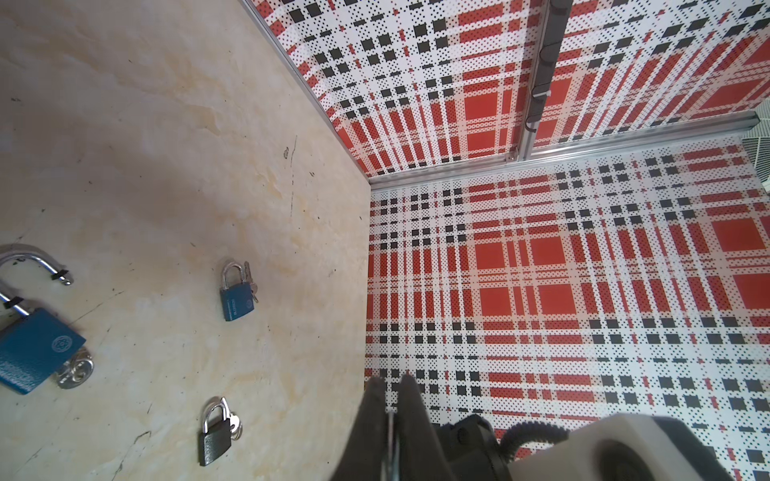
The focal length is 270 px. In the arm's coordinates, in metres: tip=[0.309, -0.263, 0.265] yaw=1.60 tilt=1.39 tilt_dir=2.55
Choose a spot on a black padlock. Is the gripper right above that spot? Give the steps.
Black padlock: pixel (215, 441)
Going straight down, the gripper lands: left of the picture
Error right in the picture ≈ 0.175 m
Error up in the picture ≈ -0.048 m
Picture right, in the arm's axes = (cos(yaw), sin(yaw)) = (cos(1.60), sin(1.60)) = (-0.029, 1.000)
Picture up, in the arm's axes = (-sin(yaw), cos(yaw)) = (-1.000, -0.029)
Move = error right × picture right + error up × picture up = 0.175 × (-0.029, 1.000) + (-0.048) × (-1.000, -0.029) = (0.043, 0.176) m
Target = tip + move = (0.309, -0.263) + (0.043, 0.176) = (0.352, -0.087) m
Distance to move = √(0.043² + 0.176²) = 0.181 m
Lined up (within 0.02 m)? 0.181 ≥ 0.02, so no
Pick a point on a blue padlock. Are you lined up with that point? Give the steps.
Blue padlock: pixel (236, 296)
Going straight down, the gripper lands: left of the picture
Error right in the picture ≈ 0.151 m
Error up in the picture ≈ 0.090 m
Picture right, in the arm's axes = (cos(yaw), sin(yaw)) = (cos(1.60), sin(1.60)) = (-0.029, 1.000)
Picture up, in the arm's axes = (-sin(yaw), cos(yaw)) = (-1.000, -0.029)
Move = error right × picture right + error up × picture up = 0.151 × (-0.029, 1.000) + 0.090 × (-1.000, -0.029) = (-0.094, 0.148) m
Target = tip + move = (0.309, -0.263) + (-0.094, 0.148) = (0.215, -0.115) m
Distance to move = √((-0.094)² + 0.148²) = 0.175 m
Lined up (within 0.02 m)? 0.175 ≥ 0.02, so no
